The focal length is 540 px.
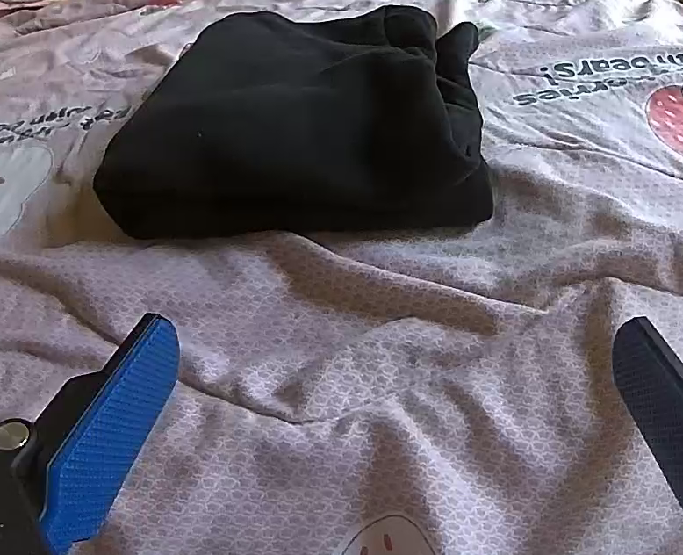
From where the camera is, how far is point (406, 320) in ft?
0.695

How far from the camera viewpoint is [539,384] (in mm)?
184

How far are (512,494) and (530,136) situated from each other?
21.7 cm

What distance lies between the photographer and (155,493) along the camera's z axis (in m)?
0.171

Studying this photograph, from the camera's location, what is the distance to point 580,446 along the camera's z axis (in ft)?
0.541

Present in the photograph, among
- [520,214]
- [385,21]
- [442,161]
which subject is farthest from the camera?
[385,21]

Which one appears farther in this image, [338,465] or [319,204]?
[319,204]

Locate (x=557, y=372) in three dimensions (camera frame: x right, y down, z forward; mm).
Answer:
(77, 37, 185)

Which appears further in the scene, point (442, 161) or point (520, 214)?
point (520, 214)

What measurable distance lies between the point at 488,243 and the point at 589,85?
20.3cm

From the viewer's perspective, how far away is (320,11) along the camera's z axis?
554mm

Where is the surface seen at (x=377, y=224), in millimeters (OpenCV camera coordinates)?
(16, -25, 249)

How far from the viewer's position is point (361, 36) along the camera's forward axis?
343 millimetres

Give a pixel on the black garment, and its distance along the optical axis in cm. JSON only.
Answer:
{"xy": [305, 141], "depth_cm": 23.9}

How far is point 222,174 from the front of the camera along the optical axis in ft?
0.788

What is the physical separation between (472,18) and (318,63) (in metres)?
0.280

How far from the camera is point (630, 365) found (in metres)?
0.097

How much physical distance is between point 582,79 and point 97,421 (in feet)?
1.297
